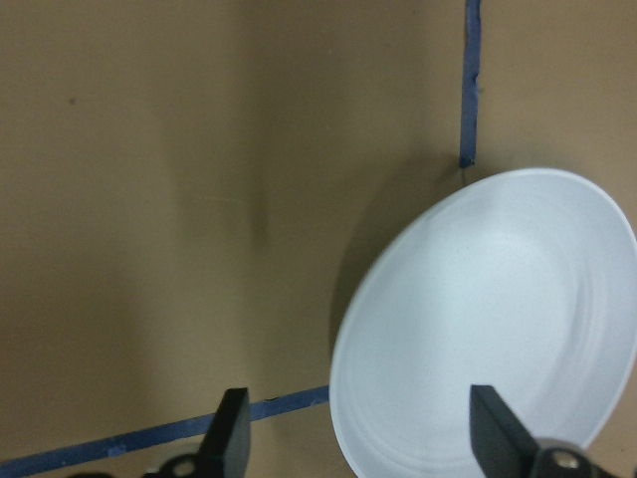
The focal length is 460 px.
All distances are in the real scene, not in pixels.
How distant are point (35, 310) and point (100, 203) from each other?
0.051 meters

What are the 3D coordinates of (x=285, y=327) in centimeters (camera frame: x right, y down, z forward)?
(-1.8, 4.3, 22.8)

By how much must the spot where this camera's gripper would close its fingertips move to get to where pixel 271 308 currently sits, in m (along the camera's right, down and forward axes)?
(-0.037, -0.025, 0.063)

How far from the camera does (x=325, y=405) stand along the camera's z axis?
0.811 ft

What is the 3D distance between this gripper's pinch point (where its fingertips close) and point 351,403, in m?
0.078

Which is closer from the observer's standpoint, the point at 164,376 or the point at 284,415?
the point at 164,376

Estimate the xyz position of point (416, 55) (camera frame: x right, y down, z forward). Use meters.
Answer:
(0.045, -0.088, 0.219)

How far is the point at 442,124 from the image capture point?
0.761 feet

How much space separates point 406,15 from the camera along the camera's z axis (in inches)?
8.38

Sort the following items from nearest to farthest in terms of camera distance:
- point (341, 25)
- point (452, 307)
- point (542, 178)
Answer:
point (341, 25)
point (542, 178)
point (452, 307)

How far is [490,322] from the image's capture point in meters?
0.269

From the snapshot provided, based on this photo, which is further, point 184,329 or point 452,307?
point 452,307

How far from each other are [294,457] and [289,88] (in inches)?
7.43

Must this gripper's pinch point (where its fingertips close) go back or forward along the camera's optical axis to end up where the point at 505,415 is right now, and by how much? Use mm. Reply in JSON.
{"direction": "back", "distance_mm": 23}

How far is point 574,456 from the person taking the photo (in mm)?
111

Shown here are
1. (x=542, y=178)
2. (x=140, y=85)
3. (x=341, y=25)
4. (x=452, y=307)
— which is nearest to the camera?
(x=140, y=85)

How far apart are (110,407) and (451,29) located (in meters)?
0.238

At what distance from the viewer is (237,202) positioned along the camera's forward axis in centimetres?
20.6

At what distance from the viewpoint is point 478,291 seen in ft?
0.852

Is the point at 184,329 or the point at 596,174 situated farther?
the point at 596,174

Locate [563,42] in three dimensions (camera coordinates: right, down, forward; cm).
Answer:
(12.9, -10.6, 24.5)

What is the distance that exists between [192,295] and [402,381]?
4.92 inches

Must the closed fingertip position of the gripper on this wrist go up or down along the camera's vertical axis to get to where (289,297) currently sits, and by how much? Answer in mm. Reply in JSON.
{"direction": "up", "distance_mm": 30}

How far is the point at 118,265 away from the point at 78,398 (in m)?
0.063

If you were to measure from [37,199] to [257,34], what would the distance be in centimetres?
11.0

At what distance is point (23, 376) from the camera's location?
7.60 inches

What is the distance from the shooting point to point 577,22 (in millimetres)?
246
